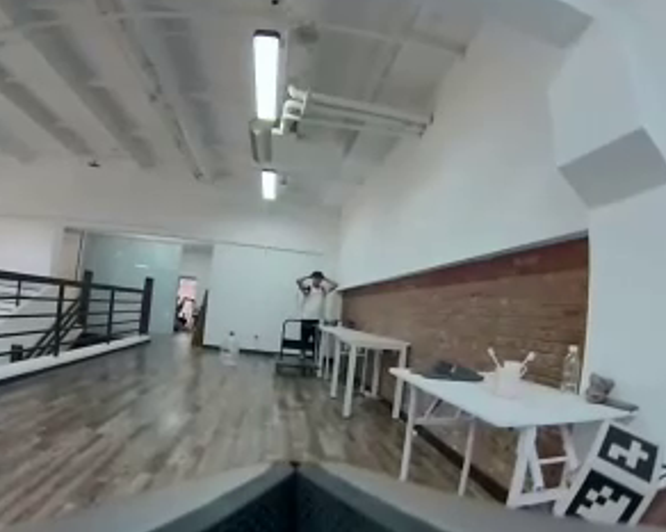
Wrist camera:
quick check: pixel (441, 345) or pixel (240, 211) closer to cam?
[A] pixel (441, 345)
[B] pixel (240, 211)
A
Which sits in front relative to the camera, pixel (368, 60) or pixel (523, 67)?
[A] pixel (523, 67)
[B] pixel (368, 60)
A
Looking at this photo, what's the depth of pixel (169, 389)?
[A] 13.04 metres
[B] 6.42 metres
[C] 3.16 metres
C
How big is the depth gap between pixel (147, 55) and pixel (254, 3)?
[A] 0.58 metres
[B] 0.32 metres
A
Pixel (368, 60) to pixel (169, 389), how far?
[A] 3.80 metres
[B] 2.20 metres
A
